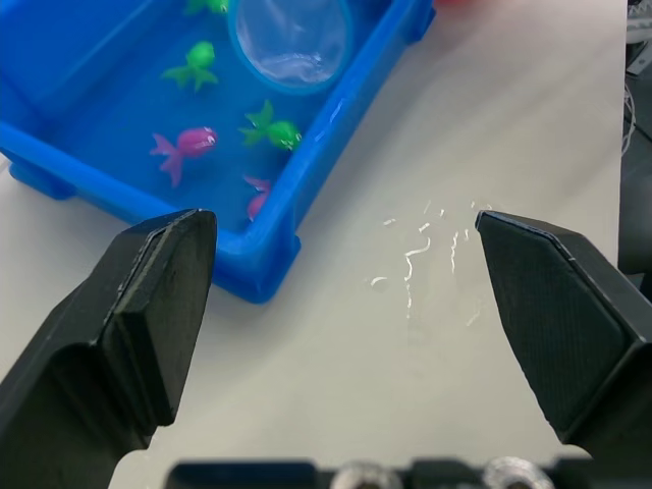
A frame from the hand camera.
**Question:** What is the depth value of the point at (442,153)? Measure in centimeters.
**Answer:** Roughly 27.6 centimeters.

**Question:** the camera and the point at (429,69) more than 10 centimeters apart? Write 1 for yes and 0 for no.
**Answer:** 1

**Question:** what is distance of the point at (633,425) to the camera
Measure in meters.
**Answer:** Somewhere near 0.057 meters.

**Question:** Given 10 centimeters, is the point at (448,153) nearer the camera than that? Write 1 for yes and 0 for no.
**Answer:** 0

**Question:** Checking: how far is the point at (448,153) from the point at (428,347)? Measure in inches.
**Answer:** I'd say 5.4 inches.

